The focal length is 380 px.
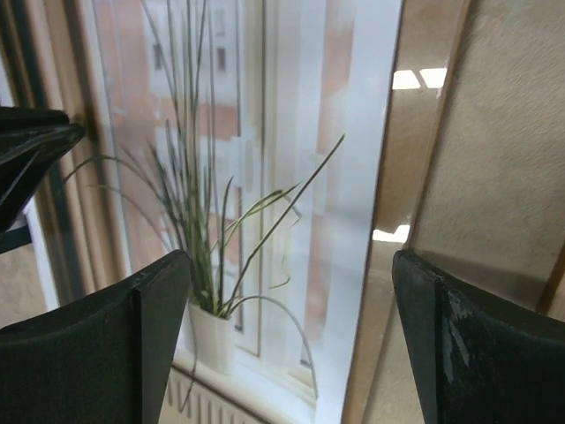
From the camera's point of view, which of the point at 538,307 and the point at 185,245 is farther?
the point at 185,245

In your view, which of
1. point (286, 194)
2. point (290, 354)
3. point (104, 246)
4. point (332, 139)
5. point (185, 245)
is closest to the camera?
point (332, 139)

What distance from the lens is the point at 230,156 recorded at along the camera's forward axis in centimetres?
18.3

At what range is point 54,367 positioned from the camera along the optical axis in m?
0.07

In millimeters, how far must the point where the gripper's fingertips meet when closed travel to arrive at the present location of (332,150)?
45

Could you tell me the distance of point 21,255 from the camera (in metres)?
0.38

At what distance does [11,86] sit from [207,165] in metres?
0.19

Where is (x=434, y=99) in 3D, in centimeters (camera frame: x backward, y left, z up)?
(-12.6, -5.1, 3.7)

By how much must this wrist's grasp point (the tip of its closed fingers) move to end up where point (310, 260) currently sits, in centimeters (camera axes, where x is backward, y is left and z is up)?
(-2.6, -1.0, -0.4)

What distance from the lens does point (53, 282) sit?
1.127 feet

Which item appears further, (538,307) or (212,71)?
(212,71)

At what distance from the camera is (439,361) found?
101mm

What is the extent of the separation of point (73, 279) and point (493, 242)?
12.35 inches

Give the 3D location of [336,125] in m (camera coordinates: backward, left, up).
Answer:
(-0.148, -0.021, 0.033)

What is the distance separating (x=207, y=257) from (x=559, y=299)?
164mm

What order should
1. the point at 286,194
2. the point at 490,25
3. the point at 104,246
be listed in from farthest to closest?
the point at 104,246 → the point at 286,194 → the point at 490,25

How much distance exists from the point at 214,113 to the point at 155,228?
0.09 metres

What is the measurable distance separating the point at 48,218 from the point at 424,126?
0.30m

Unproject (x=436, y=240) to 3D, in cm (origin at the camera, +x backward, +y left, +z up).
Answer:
(-14.4, -5.9, -1.1)

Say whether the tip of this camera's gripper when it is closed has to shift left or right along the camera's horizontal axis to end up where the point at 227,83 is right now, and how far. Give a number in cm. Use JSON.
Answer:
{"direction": "left", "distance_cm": 2.8}

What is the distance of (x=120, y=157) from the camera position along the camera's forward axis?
0.23 m

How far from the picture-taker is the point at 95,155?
247 millimetres

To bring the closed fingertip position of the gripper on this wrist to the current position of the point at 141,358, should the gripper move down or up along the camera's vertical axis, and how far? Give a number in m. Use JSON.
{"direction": "down", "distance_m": 0.021}

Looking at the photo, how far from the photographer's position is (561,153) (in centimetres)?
11.4

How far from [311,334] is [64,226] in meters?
0.22

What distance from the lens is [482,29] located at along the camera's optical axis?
115mm
